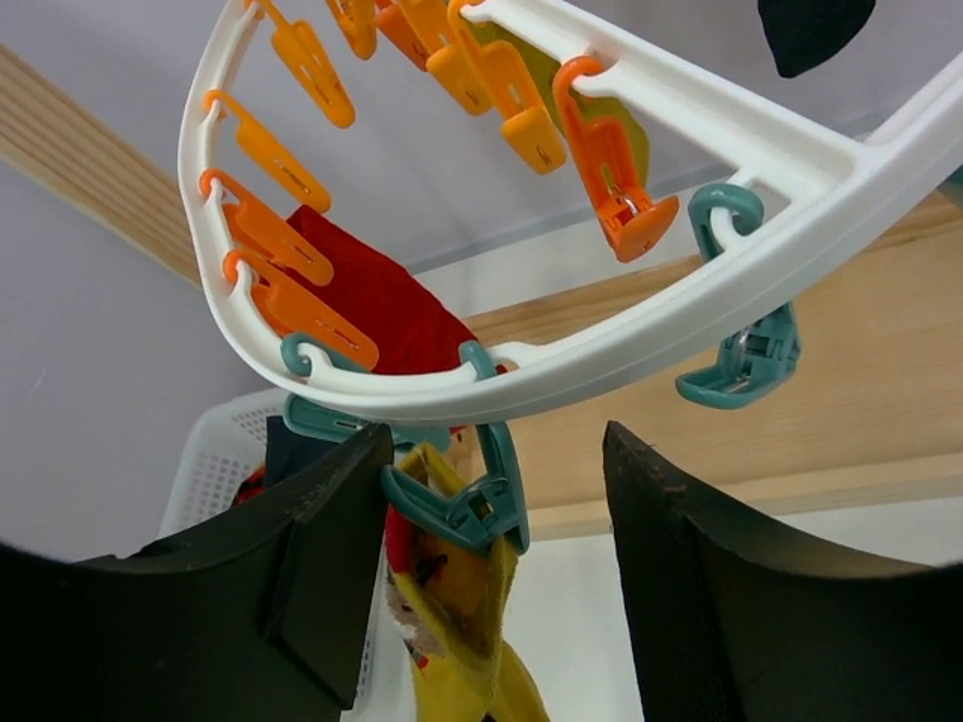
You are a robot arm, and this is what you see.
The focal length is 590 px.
* **measured fingertip distance to the teal clip seen at column 486, row 510:** 18 mm
* **lateral gap to the mustard sock seen at column 446, row 590:** left 11 mm
* **depth reading for the mustard sock seen at column 446, row 590:** 147 mm
